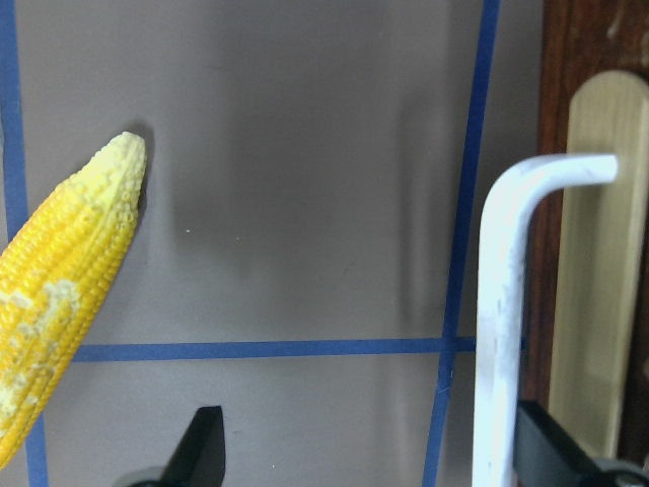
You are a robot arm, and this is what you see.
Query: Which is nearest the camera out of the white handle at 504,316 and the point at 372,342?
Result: the white handle at 504,316
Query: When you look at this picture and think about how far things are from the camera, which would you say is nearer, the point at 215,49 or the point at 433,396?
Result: the point at 215,49
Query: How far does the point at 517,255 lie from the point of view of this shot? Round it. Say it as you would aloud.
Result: thirteen centimetres
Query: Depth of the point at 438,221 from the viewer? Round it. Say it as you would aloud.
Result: twenty-nine centimetres
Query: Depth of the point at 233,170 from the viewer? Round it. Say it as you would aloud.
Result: twenty-five centimetres
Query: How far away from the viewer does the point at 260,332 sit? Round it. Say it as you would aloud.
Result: twenty-eight centimetres
